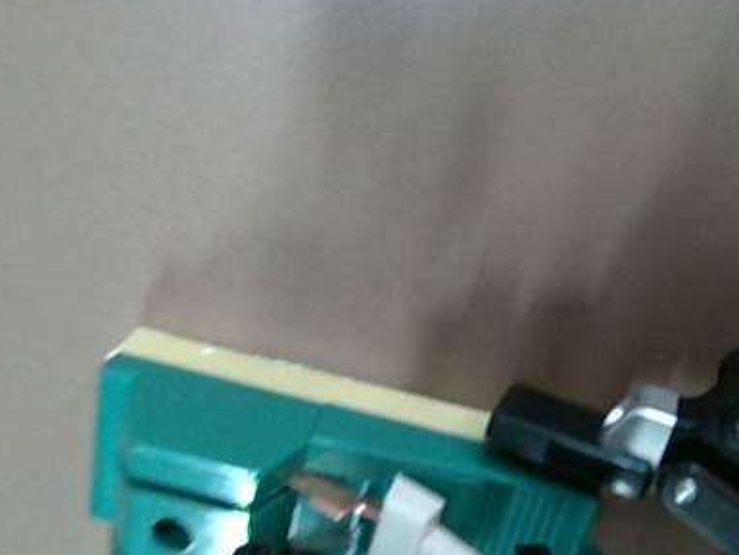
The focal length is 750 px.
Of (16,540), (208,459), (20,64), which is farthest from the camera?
(16,540)

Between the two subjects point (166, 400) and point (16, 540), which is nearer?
point (166, 400)

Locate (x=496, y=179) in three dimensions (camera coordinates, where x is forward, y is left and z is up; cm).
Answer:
(16.9, -2.9, 2.2)

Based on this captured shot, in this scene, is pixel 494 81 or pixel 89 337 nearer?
pixel 494 81

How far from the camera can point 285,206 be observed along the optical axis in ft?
0.59

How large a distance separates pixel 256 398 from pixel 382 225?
0.05 metres

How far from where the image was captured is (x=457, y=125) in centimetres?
16.7

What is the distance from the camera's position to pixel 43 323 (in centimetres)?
19.8

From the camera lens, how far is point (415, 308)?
0.18 m

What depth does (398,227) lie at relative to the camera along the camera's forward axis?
176 millimetres

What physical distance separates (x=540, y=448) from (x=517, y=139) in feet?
0.23

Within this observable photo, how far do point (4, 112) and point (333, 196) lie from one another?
7.9 centimetres

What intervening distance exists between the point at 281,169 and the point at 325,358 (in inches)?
1.88

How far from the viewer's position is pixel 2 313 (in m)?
0.20

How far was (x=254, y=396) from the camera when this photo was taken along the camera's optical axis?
175 millimetres

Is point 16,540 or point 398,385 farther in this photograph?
point 16,540

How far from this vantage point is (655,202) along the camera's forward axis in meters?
0.17

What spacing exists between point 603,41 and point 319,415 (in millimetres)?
104

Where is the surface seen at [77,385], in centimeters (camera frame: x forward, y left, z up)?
(20.2, 7.7, -2.9)

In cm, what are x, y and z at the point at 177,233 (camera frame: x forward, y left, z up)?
(18.5, 4.6, 1.0)

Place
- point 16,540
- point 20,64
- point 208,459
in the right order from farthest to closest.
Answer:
point 16,540 > point 20,64 > point 208,459

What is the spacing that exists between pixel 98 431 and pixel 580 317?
11.7cm

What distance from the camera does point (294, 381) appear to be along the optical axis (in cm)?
18.5
